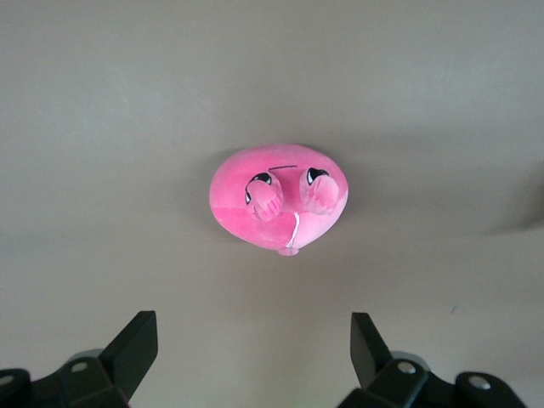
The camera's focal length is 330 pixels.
Determine the displacement, expressed in the gripper frame, that brings the fingertips to the pink toy at column 278, row 199. No need to be exact. right by 1 cm, up by 5 cm, forward by 18 cm
